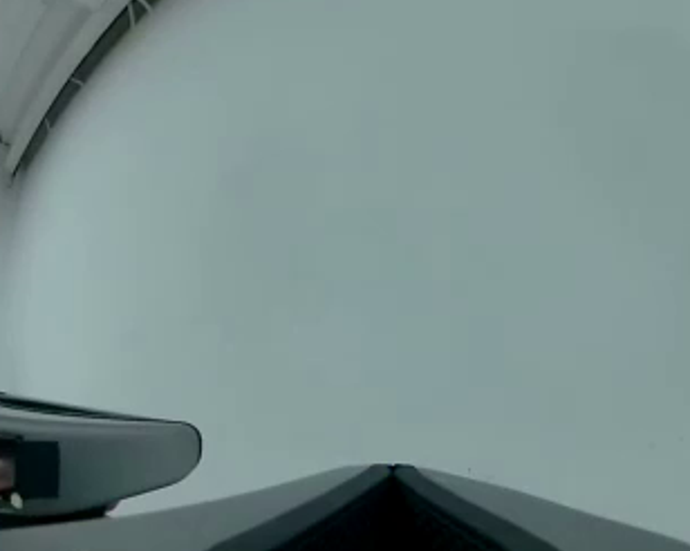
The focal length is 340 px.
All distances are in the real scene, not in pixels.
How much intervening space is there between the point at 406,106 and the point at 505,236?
230 mm

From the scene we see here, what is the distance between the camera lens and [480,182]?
1.186ft

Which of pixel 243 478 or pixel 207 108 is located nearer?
pixel 243 478

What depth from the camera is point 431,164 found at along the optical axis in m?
0.399

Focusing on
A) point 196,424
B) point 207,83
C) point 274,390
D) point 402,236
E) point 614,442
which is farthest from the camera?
point 207,83

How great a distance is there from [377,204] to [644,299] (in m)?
0.319

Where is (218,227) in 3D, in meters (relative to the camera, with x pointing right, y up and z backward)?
(-0.222, 0.085, -0.591)

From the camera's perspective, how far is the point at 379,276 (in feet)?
1.328

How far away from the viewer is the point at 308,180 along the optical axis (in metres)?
0.498

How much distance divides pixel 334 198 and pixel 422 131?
0.146 meters

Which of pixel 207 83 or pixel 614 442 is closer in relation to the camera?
pixel 614 442

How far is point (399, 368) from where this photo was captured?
36.8cm

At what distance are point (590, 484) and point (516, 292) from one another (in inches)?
8.26

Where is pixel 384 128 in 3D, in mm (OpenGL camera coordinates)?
(50, 201, -447)

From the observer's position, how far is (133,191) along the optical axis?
2.746 feet

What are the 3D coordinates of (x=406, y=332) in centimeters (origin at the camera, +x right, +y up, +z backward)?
(6.9, -6.4, -37.3)

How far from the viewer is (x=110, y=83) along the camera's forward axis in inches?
51.07

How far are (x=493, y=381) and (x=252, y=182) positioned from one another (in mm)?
478

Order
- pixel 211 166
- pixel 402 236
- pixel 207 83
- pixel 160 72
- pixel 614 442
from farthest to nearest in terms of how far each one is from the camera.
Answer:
pixel 160 72 → pixel 207 83 → pixel 211 166 → pixel 402 236 → pixel 614 442

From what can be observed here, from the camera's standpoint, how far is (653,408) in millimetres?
224

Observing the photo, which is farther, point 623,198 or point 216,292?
point 216,292

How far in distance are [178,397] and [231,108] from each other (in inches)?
22.13

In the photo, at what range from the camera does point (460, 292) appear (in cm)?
35.0
